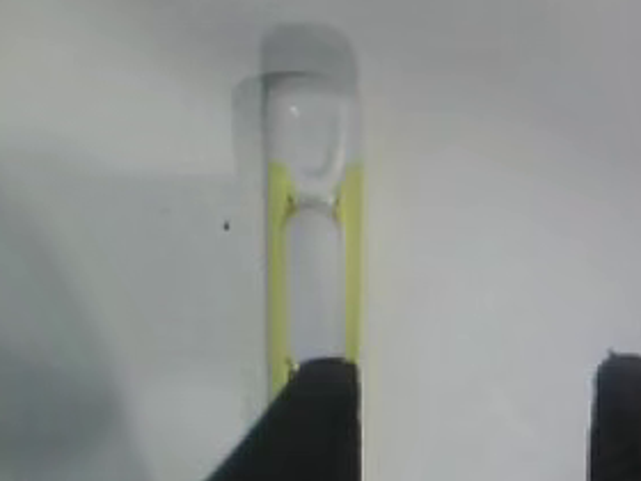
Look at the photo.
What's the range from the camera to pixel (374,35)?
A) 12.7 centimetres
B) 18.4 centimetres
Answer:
B) 18.4 centimetres
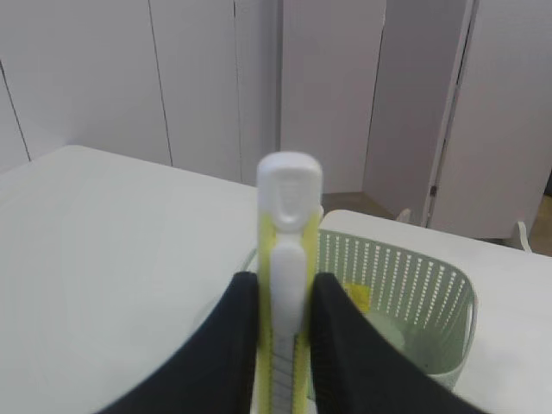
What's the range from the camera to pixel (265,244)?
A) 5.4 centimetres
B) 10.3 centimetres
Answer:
B) 10.3 centimetres
